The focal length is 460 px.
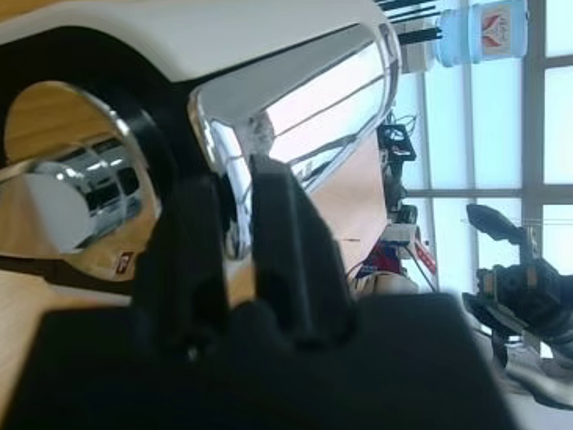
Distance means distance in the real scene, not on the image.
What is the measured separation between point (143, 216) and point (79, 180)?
2.1cm

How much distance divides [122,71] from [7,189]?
4.6 centimetres

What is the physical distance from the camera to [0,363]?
0.28m

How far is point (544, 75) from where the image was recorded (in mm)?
2478

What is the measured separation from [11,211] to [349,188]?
81.9 cm

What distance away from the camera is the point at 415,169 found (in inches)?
114.91

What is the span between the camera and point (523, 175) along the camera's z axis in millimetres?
2707

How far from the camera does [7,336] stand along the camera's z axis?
0.29 meters

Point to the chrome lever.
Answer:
(293, 105)

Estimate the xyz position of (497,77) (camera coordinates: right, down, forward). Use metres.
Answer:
(1.103, -0.730, 2.570)

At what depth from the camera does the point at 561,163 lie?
2611mm

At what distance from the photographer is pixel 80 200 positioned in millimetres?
119

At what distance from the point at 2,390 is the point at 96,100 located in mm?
254

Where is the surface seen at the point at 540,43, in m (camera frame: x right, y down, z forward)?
(1.254, -0.857, 2.428)

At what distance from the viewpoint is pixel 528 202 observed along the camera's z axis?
2.74m
